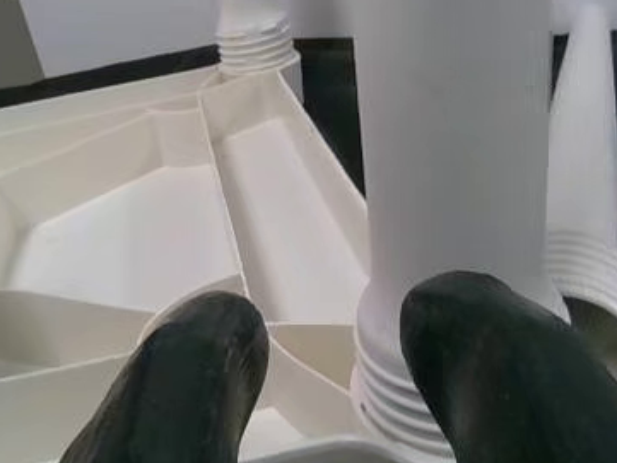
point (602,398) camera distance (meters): 0.065
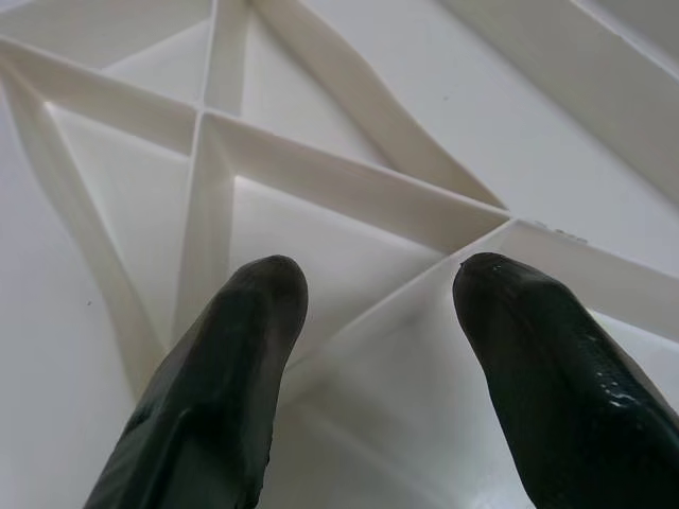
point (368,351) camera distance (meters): 0.123
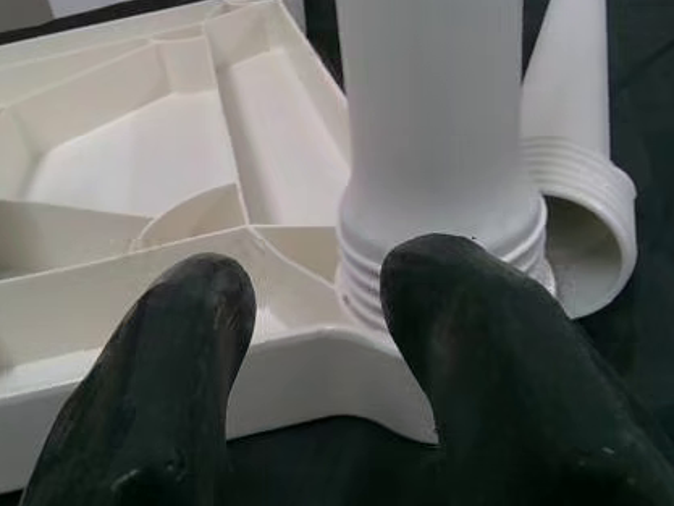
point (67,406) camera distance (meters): 0.068
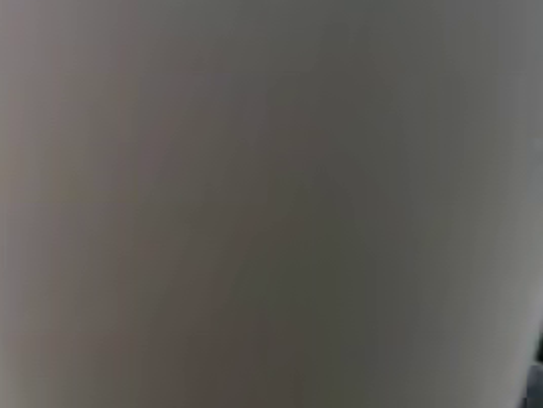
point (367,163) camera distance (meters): 0.053
